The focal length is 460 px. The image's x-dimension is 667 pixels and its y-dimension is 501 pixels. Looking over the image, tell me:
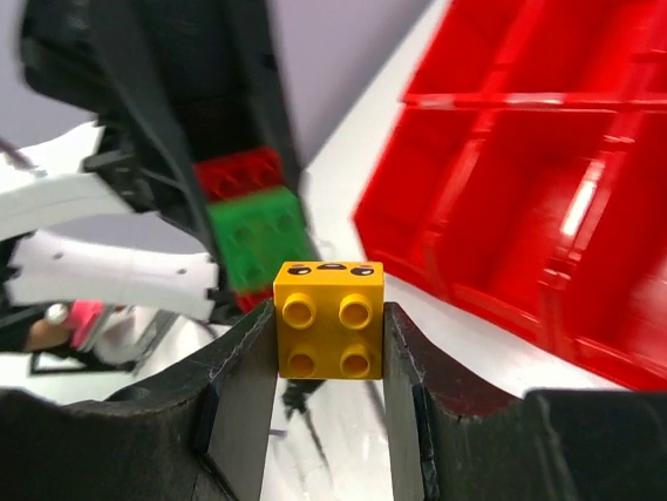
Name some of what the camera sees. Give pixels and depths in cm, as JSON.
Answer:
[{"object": "green brick", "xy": [257, 242], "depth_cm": 17.2}]

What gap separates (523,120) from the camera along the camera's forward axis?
37.9 centimetres

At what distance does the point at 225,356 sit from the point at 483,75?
20.57 inches

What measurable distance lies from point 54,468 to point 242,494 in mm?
60

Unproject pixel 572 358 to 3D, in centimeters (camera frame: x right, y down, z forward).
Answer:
(16.7, 7.5, 31.3)

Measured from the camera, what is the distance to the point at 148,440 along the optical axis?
0.172 feet

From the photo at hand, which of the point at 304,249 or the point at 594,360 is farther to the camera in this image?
the point at 594,360

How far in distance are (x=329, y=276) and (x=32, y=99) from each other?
68.2cm

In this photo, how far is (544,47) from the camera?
0.399m

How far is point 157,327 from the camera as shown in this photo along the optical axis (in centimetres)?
101.4

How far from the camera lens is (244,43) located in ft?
0.678

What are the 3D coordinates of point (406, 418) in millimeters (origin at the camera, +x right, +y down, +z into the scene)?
(12, 28, 77)

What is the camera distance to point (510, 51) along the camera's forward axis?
1.296ft

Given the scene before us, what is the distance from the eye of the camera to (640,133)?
0.291m

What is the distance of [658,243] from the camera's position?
1.068 ft

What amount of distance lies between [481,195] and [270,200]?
10.93 inches

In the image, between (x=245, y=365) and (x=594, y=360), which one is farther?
(x=594, y=360)

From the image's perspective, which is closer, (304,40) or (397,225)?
(397,225)
